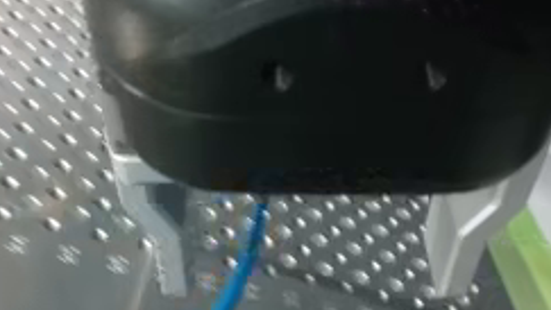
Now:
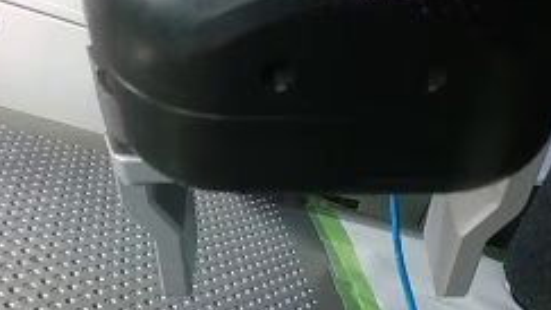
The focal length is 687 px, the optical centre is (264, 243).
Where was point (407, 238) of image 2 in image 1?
out of view
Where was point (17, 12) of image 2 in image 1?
out of view
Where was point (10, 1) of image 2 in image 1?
out of view
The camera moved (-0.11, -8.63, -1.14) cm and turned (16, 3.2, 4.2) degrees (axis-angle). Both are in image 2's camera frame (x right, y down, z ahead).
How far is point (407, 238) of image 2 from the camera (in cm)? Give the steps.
Match in image 1: out of view, so can't triangulate
Depth ~ 90.9 cm
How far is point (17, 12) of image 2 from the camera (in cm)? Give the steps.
Match in image 1: out of view, so can't triangulate
Depth ~ 118.8 cm
